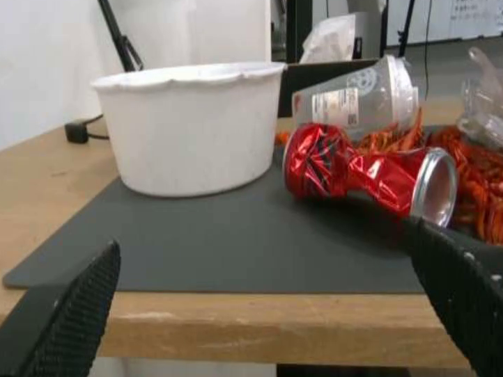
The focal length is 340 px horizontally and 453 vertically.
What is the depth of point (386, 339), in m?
0.182
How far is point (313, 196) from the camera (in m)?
0.295
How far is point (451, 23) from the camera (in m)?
2.149
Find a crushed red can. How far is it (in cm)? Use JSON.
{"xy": [412, 183], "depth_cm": 22.1}
